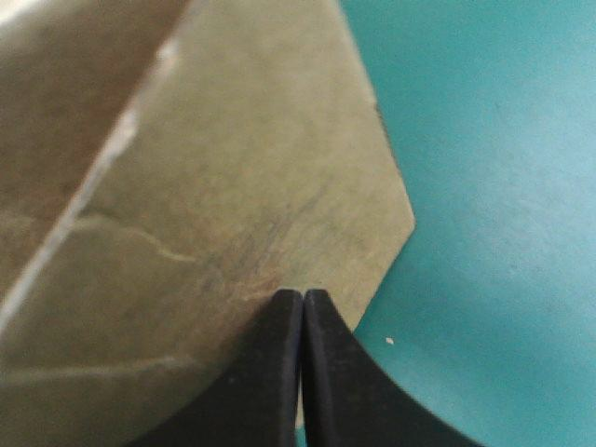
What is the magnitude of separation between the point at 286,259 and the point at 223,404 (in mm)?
56

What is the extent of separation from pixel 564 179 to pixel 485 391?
0.097m

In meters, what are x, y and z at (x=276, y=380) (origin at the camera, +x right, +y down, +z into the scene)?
(-0.003, 0.030, 0.077)

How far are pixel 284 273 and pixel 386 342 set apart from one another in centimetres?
11.5

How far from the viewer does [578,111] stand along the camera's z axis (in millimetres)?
200

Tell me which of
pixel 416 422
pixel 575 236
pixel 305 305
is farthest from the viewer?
pixel 575 236

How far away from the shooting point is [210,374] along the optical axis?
0.114m

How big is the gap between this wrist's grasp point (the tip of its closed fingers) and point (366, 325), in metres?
0.110

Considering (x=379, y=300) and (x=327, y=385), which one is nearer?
(x=327, y=385)

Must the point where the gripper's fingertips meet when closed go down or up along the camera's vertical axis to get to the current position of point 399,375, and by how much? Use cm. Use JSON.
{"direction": "down", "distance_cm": 4.8}

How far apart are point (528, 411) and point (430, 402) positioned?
39mm

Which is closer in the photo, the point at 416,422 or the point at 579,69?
the point at 416,422

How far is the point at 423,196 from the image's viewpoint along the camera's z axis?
0.725 feet

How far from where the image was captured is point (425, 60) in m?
0.229

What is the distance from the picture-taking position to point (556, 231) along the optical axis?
19.7cm

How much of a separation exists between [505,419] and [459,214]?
0.088 m

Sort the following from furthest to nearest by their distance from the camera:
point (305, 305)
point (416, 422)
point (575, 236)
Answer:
point (575, 236)
point (305, 305)
point (416, 422)

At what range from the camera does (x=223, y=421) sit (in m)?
0.064

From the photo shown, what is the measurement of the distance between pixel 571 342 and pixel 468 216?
6.4 cm

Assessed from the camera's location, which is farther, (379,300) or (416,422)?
(379,300)

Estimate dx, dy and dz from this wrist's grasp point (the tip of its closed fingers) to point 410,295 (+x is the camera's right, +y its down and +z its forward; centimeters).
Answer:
(5.2, 1.2, 9.5)

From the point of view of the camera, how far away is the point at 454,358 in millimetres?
205

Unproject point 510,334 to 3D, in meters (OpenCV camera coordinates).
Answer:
(0.091, 0.057, 0.198)

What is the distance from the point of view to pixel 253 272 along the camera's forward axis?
0.369 feet

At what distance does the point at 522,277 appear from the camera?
0.199m

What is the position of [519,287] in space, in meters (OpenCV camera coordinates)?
(0.095, 0.037, 0.199)

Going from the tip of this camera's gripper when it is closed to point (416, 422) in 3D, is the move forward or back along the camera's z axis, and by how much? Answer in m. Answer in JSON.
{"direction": "back", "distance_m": 0.057}
